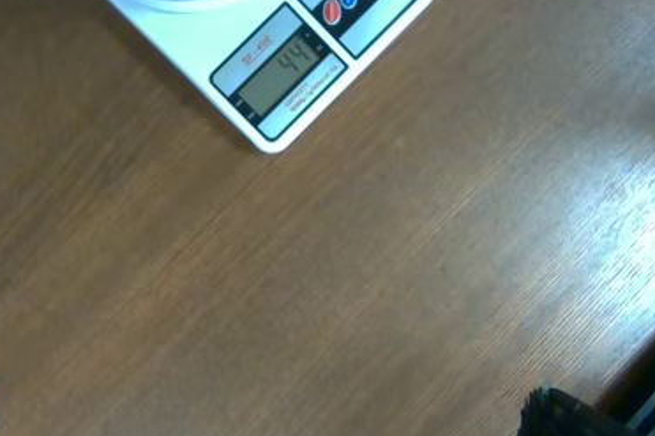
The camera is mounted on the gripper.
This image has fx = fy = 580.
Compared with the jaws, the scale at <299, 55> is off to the right.
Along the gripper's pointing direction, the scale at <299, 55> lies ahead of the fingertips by 28 centimeters.
